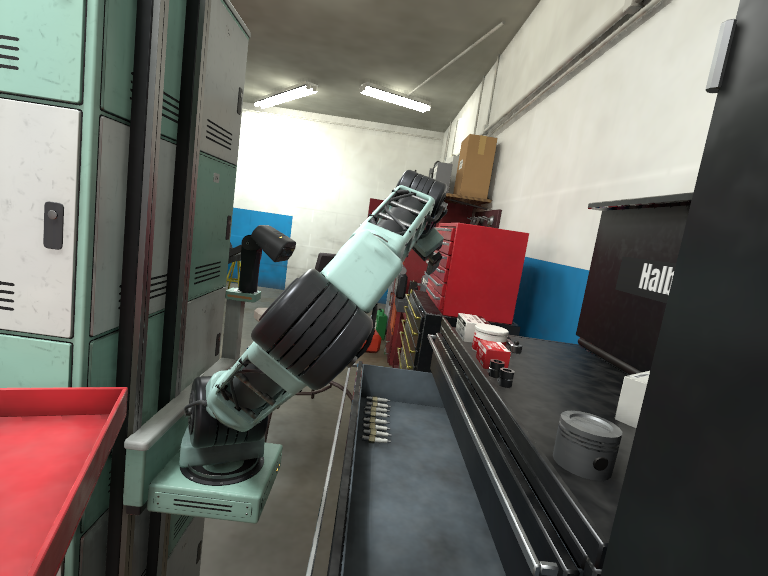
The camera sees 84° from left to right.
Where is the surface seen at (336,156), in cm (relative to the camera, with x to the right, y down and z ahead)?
(-77.1, -213.4, 694.2)

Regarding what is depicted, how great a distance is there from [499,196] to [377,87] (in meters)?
2.635

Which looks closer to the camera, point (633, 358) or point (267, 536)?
point (633, 358)

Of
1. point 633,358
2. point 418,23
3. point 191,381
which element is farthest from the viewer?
point 418,23

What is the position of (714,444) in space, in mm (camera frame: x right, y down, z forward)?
(178, 84, 230)

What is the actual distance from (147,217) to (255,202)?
6770 millimetres

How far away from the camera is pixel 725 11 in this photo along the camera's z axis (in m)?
1.174

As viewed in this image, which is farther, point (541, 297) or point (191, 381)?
point (541, 297)

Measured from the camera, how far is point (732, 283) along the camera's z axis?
23.3cm

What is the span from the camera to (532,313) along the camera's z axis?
7.322 feet

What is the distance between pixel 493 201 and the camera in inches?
130.49

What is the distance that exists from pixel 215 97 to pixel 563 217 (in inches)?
65.05

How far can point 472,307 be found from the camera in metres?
2.031

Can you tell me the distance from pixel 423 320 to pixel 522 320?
0.653m

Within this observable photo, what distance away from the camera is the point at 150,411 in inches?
30.95

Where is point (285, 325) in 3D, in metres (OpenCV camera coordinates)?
(-0.097, 0.037, 0.419)

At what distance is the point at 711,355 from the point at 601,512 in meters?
0.384

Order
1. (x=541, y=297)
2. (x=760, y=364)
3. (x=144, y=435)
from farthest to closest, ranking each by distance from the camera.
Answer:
(x=541, y=297) > (x=144, y=435) > (x=760, y=364)

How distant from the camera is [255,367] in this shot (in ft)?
1.747

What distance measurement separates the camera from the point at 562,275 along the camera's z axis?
6.380ft

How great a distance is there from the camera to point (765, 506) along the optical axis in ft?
0.649

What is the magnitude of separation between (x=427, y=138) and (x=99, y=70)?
682.3 cm

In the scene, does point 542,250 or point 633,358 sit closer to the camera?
point 633,358
